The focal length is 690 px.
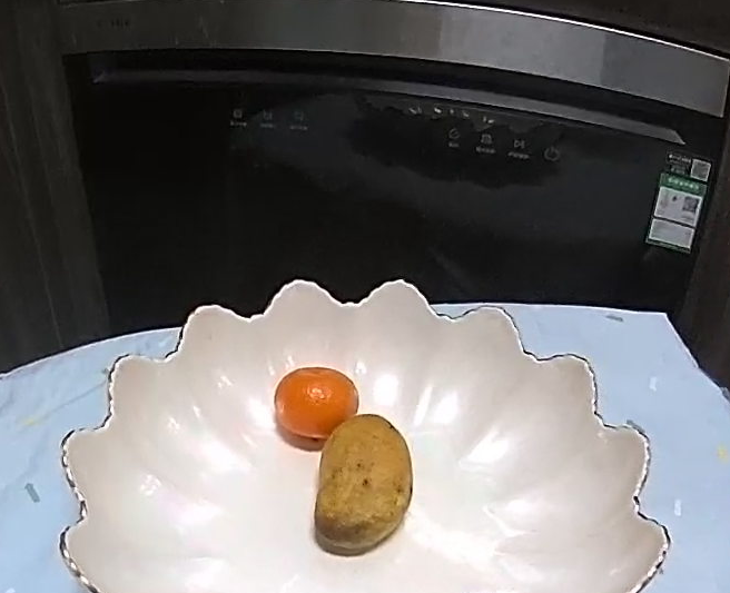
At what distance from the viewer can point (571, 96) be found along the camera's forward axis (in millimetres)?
529

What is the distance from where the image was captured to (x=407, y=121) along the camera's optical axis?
0.565 metres

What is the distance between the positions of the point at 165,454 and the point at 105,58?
41.2cm

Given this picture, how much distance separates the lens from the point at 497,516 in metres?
0.355

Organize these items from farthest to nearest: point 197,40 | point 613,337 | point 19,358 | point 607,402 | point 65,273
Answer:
1. point 65,273
2. point 19,358
3. point 197,40
4. point 613,337
5. point 607,402

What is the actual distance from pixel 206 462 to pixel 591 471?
20.9 cm

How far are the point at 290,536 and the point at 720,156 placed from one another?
461 millimetres

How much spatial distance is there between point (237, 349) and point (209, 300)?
1.072ft

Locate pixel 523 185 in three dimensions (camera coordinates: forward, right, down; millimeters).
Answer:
(574, 138, -97)

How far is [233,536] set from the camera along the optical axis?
1.075 ft

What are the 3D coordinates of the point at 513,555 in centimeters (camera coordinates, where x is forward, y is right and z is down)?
(33.1, 8.2, 12.8)

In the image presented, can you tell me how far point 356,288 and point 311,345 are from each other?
0.844 feet

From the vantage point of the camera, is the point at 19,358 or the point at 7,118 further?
the point at 19,358

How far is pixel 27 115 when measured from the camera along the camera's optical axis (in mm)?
600

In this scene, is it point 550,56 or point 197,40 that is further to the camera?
point 197,40

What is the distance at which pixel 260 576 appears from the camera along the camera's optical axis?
0.309 metres

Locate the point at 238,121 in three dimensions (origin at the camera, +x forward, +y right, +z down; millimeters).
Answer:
(593, -106, -157)

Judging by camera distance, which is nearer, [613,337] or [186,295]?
[613,337]

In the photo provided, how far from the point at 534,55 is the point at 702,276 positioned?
0.242 meters

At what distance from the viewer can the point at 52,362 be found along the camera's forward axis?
1.444 feet

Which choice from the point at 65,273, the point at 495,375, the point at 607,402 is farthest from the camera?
the point at 65,273

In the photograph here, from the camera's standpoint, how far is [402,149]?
58.1cm

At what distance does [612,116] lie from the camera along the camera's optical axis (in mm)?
529
